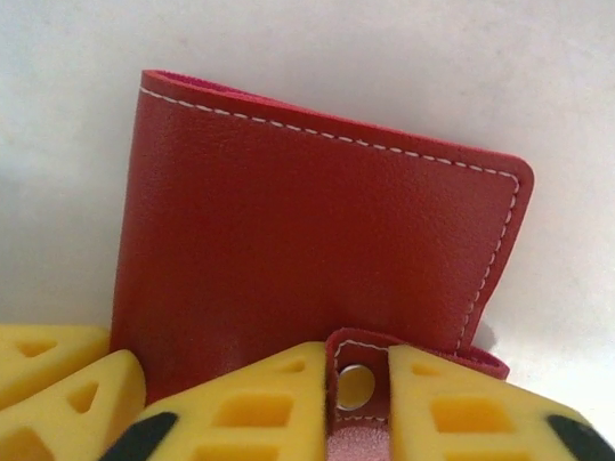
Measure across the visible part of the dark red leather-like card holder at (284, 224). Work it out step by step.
True span ≈ 7.1 cm
Edges: (123, 227), (480, 314)
Apparent span = √((480 − 123)² + (314 − 227)²) = 367 px
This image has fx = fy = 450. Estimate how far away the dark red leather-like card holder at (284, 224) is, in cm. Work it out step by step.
Depth = focal length × true span / apparent span = 450 × 7.1 / 367 = 8.7 cm
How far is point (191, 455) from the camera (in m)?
0.056
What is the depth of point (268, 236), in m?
0.082
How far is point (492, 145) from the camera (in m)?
0.093
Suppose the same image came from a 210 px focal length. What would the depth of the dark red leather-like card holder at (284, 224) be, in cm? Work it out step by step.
Depth = focal length × true span / apparent span = 210 × 7.1 / 367 = 4.1 cm
